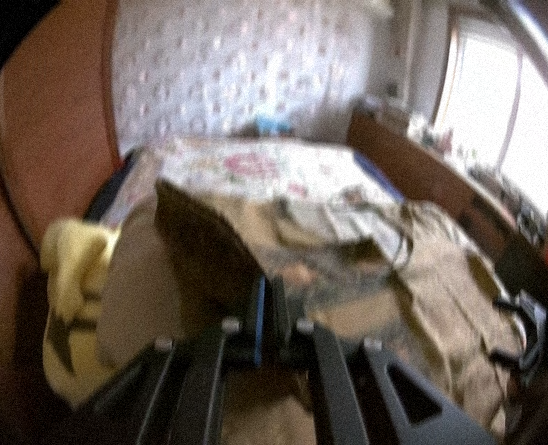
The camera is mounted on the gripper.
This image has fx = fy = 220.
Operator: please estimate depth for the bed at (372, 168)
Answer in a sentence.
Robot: Its depth is about 1.298 m.
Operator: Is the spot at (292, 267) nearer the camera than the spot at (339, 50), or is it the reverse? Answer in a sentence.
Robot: The closer one is the spot at (292, 267).
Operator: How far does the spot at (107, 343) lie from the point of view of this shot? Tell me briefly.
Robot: Estimated at 0.124 m.
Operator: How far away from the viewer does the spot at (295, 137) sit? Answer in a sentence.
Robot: I'd estimate 2.053 m.
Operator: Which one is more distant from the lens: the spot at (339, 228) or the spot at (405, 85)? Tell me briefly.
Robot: The spot at (405, 85), by depth.
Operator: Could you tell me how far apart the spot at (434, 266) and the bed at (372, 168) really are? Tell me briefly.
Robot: Best guess: 1.159 m.
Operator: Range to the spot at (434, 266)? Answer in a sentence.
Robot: Its depth is about 0.284 m.
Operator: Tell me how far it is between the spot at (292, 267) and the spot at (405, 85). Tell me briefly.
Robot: ~2.317 m
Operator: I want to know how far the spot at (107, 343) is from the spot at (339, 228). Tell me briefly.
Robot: Best guess: 0.326 m.
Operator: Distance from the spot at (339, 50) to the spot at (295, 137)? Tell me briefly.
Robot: Approximately 1.050 m.
